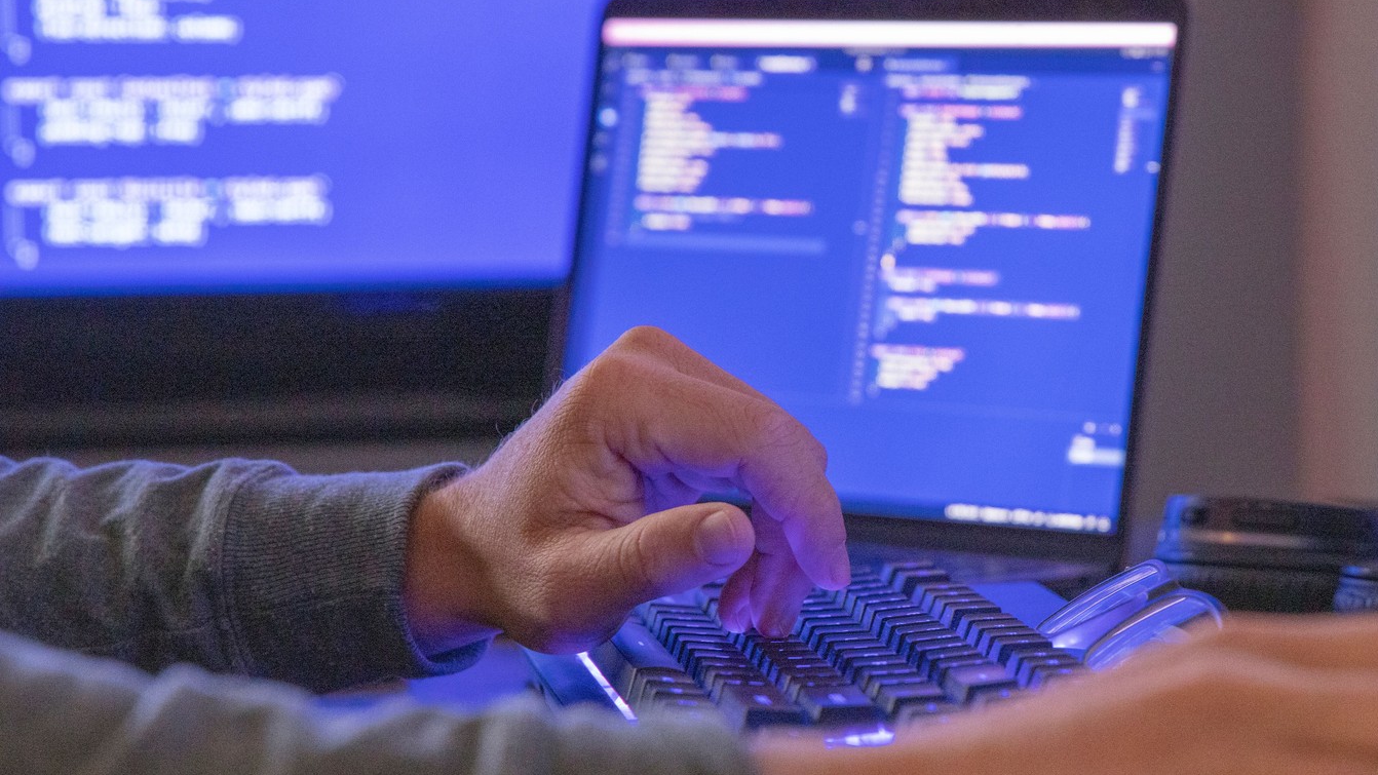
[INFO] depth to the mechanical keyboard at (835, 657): 76.1 cm
